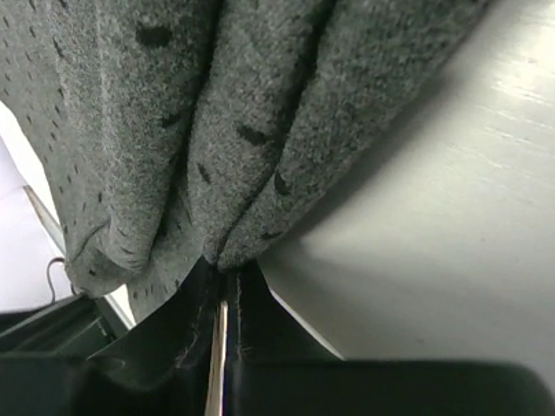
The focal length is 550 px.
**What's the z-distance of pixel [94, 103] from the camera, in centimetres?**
12.5

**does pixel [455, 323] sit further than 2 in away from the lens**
Yes.

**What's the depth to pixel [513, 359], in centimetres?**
8.2

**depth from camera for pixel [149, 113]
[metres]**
0.087

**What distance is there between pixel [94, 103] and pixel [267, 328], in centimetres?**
7.0

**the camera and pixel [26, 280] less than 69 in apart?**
Yes.

